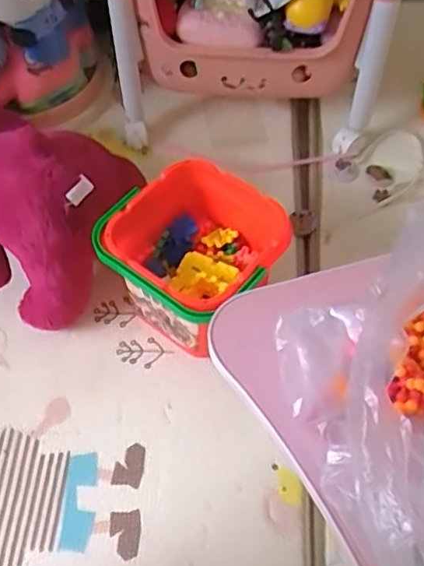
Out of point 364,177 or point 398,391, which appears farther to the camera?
point 364,177

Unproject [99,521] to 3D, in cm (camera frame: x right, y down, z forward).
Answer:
(-12.7, 27.1, 67.0)

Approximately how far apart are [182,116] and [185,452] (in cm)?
56.2

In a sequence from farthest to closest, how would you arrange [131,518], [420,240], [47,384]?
[47,384] → [131,518] → [420,240]

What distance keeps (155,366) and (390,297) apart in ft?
1.464

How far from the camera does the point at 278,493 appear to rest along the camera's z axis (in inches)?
27.21

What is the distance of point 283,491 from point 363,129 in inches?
21.99

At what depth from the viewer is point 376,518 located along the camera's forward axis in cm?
33.6

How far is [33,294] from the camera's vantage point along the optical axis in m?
0.739

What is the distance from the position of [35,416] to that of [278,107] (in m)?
0.603

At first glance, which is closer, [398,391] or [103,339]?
[398,391]

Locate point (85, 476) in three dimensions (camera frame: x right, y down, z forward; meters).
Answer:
(-0.148, 0.228, 0.693)

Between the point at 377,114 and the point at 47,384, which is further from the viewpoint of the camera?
the point at 377,114

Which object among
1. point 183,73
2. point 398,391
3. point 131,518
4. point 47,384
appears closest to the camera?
point 398,391

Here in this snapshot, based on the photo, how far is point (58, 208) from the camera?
0.694m

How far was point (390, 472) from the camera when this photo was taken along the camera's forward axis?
33.8cm

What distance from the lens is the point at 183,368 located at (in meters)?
0.769

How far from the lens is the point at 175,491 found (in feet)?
2.261

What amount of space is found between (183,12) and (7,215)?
0.377 meters

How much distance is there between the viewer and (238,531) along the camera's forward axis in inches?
26.63

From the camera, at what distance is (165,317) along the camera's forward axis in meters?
0.732

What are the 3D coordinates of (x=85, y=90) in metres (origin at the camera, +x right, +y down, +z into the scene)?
(-0.208, -0.315, 0.998)

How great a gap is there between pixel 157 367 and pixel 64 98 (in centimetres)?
47.9
